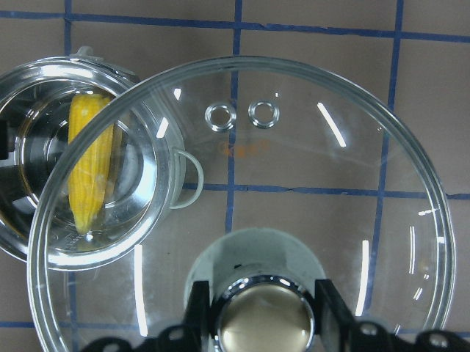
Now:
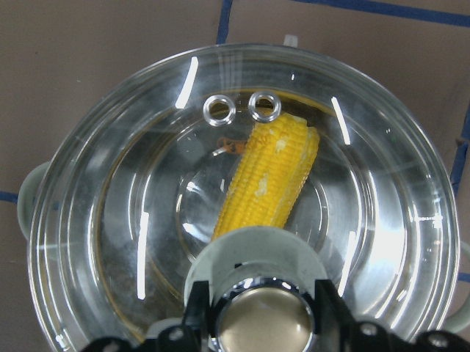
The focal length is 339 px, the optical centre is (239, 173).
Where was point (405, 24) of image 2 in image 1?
[180, 31]
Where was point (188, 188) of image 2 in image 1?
[50, 149]
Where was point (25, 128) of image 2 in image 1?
out of view
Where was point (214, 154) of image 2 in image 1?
[60, 124]
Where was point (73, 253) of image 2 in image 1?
out of view
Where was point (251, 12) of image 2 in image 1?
[83, 33]
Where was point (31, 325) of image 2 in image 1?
out of view
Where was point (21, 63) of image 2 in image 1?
out of view
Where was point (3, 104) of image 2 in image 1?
out of view
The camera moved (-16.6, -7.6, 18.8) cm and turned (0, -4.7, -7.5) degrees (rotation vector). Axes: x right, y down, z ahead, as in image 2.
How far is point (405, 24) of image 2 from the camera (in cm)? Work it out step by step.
In image 1: (180, 31)
Lens distortion: small
Corrected for the turn = (180, 31) rotated by (0, 4.7, 7.5) degrees = (227, 28)
Parallax in x = 227 - 405 = -178 px
Pixels from centre = 227 - 239 = -12 px
Depth = (focal length * move right - pixels from centre * move ahead) / parallax = (339 * (-16.6) - (-12) * 18.8) / (-178) = (-5627.4 - (-225.6)) / (-178) = -5401.8 / (-178) = 30.3 cm
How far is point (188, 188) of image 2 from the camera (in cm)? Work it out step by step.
In image 1: (50, 149)
Lens distortion: small
Corrected for the turn = (50, 149) rotated by (0, 4.7, 7.5) degrees = (89, 128)
Parallax in x = 89 - 188 = -99 px
Pixels from centre = 89 - 239 = -150 px
Depth = (focal length * move right - pixels from centre * move ahead) / parallax = (339 * (-16.6) - (-150) * 18.8) / (-99) = (-5627.4 - (-2820)) / (-99) = -2807.4 / (-99) = 28.4 cm
